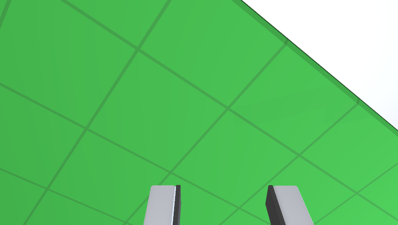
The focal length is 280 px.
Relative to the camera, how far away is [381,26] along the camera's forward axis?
1.004 meters

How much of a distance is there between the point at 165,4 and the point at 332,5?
1027 mm

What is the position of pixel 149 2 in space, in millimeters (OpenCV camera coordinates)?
(-19, -41, 106)

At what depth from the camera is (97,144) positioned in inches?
5.45

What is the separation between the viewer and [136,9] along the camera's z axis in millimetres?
107

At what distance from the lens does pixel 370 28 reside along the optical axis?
1006 mm

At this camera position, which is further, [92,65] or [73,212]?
[73,212]

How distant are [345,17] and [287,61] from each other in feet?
3.386

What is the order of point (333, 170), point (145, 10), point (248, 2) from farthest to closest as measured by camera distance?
1. point (248, 2)
2. point (333, 170)
3. point (145, 10)

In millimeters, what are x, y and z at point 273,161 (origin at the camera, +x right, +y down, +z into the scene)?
(39, 26, 147)

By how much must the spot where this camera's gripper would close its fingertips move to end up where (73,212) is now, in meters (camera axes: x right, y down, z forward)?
(-0.080, 0.028, 0.061)

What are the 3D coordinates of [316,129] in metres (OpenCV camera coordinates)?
(0.057, 0.008, 0.138)

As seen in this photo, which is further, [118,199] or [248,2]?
[248,2]

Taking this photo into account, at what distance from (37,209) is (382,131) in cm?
18.8

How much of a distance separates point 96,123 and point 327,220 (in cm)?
14.5

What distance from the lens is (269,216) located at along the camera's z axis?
9.6 centimetres

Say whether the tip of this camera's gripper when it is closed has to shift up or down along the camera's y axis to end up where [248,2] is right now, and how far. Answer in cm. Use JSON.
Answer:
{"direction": "up", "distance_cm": 39.8}

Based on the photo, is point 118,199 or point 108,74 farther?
point 118,199

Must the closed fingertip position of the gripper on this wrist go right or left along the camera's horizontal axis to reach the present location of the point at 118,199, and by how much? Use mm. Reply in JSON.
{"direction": "left", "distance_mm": 54}

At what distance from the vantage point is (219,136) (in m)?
0.138

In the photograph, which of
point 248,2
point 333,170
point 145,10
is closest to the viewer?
point 145,10

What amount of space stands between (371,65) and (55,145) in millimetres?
1204

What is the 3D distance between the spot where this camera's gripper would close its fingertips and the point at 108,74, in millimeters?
68

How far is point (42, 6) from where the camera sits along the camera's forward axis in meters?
0.106

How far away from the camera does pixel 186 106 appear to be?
0.129 m

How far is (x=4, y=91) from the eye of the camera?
0.403 feet

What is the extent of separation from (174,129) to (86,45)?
5.3cm
